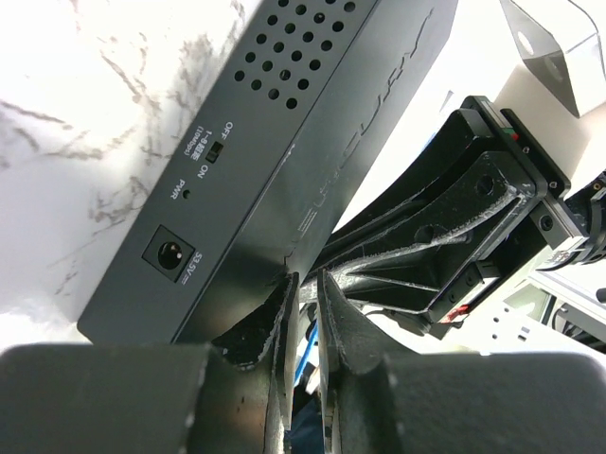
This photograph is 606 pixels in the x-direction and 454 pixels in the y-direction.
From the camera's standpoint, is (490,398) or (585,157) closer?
(490,398)

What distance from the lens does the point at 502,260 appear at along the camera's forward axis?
174 millimetres

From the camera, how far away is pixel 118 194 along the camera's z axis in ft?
0.265

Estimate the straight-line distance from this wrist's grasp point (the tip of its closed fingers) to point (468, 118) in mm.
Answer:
95

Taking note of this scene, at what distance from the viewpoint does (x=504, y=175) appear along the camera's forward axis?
13.8cm

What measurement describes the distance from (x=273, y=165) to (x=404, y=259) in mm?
122

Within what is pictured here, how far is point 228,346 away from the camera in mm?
75

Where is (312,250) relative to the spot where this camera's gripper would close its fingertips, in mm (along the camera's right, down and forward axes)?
(3, -10, 5)

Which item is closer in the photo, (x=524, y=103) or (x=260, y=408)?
(x=260, y=408)

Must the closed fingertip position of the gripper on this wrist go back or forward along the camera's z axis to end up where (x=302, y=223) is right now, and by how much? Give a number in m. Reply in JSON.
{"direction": "back", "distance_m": 0.024}

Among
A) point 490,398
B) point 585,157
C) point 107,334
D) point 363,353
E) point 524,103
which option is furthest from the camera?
point 524,103

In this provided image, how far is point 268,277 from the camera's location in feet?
0.400

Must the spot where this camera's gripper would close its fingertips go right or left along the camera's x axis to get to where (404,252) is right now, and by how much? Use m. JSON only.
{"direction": "right", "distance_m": 0.046}

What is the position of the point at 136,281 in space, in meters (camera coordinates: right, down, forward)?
(-0.041, 0.013, 0.089)

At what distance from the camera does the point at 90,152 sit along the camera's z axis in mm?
69

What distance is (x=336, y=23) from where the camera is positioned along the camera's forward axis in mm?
86

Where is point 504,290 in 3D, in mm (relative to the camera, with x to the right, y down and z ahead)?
(96, 31, 181)

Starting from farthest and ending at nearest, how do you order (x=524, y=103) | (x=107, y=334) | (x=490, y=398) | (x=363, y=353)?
(x=524, y=103)
(x=107, y=334)
(x=363, y=353)
(x=490, y=398)

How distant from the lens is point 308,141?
95 mm

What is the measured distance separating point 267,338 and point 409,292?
0.471 feet

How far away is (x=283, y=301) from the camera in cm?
11.1

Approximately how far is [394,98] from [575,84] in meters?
0.058

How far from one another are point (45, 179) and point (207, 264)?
0.037m

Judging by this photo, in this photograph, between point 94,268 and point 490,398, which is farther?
point 94,268

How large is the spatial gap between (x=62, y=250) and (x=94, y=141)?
24 mm

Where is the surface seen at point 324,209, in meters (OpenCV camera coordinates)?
(0.006, -0.007, 0.140)
